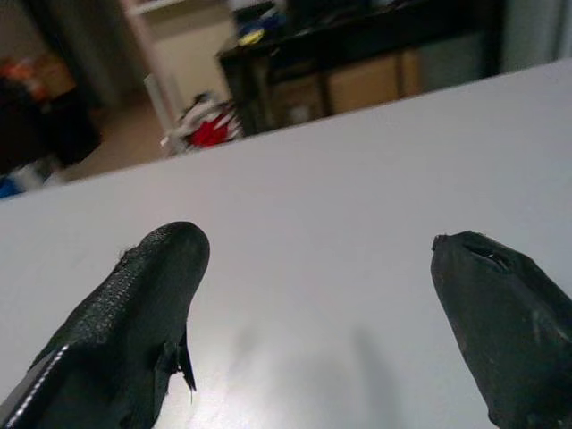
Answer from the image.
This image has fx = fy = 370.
Input: Checking: how far is the point at <322, 407> from my camera right now? Roughly is fine. Say it as you would aloud.
Output: Nineteen centimetres.
Input: Pick the nearer of the point at <276, 353> and the point at <149, 260>.
Output: The point at <149, 260>.
Input: The point at <517, 382>: less than 10 centimetres from camera?
Output: Yes.
Input: Camera-to-point at <183, 317> range? Roughly is fine. Say it as you would aloud.
Output: Eight centimetres.
Input: what is distance of the point at <391, 391> to the camera
Roughly is fine. Say it as you would aloud.
Output: Nineteen centimetres.
Input: The point at <464, 276> closer than 6 centimetres to the lens?
Output: No.
